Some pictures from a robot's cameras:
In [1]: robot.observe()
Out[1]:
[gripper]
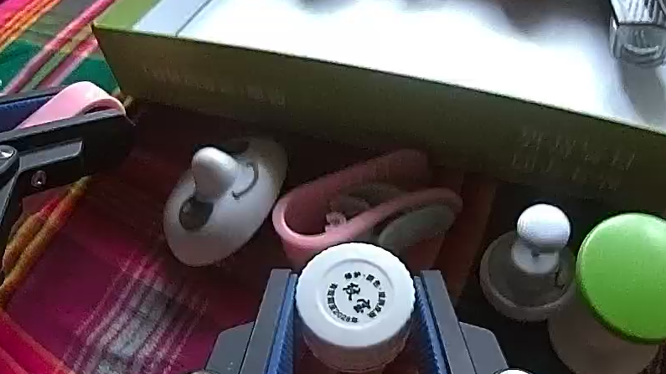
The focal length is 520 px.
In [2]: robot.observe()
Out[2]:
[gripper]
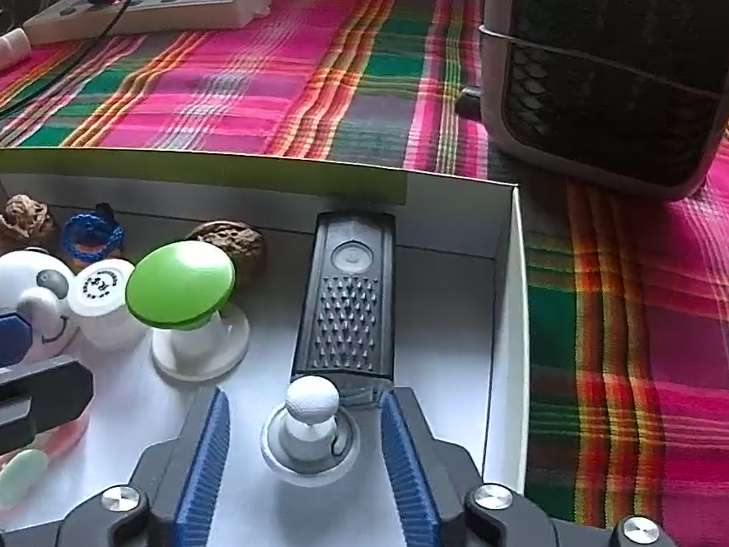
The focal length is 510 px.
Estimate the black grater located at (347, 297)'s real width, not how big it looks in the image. 1.0 inches
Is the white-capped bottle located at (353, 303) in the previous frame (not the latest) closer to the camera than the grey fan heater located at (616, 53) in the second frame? yes
